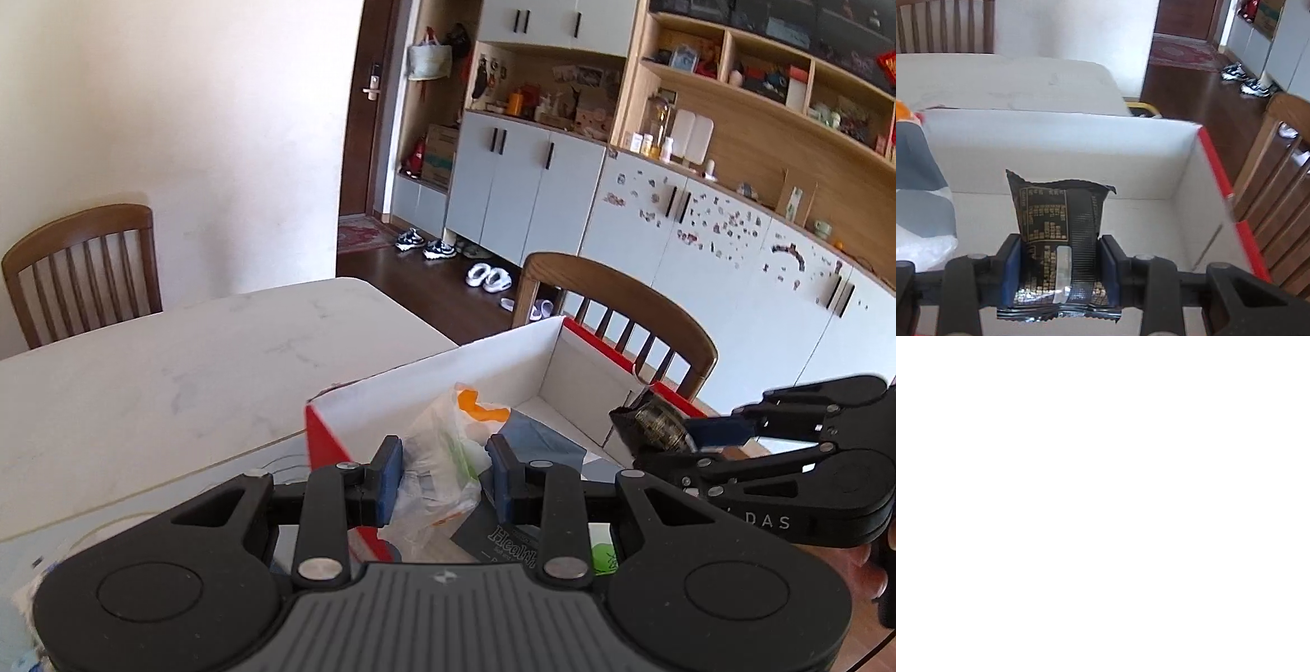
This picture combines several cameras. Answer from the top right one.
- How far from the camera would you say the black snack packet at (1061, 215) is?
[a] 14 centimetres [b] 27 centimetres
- a
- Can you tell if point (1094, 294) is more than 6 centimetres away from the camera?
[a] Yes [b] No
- a
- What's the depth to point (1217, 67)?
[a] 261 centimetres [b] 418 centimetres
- a
